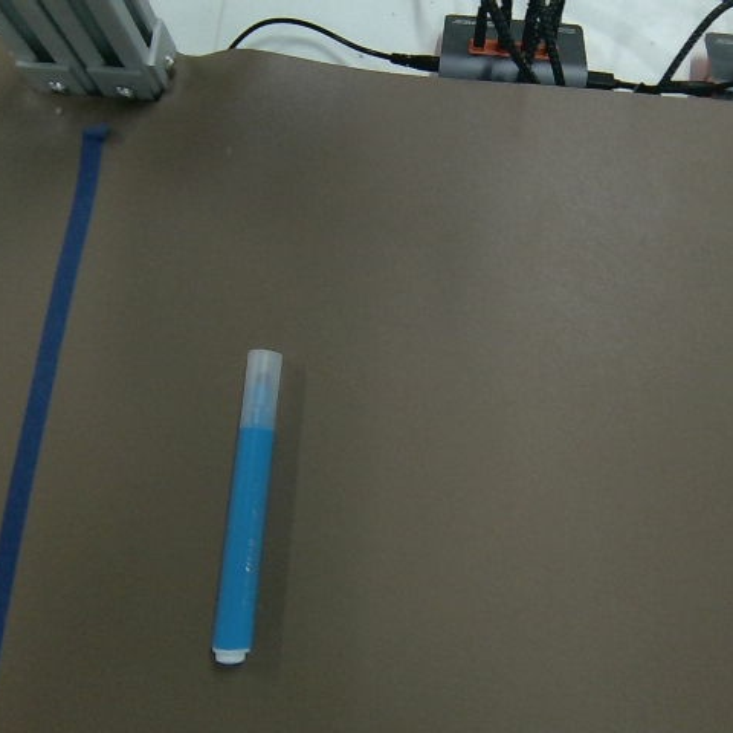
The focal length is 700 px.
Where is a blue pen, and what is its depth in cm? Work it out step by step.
Location: (257, 426)
Opposite edges: (230, 662), (263, 349)
Apparent span = √((263 − 230)² + (662 − 349)²) = 315 px
Actual span ≈ 13.2 cm
Distance from the camera = focal length × actual span / apparent span = 700 × 13.2 / 315 = 29.3 cm
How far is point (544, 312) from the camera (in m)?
0.34
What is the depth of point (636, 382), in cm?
32.8
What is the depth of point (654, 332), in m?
0.33
